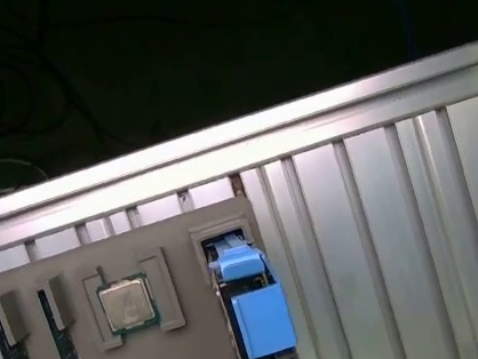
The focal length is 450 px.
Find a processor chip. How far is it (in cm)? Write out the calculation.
Location: (128, 308)
Edges: (120, 281), (134, 327)
Size in the image = sqrt((134 - 120)**2 + (327 - 281)**2) = 48 px
Actual size ~ 3.4 cm
Distance = focal length * actual size / size in the image = 450 * 3.4 / 48 = 31.9 cm
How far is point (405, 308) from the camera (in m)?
0.342
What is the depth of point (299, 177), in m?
0.333
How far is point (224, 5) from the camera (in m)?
1.123
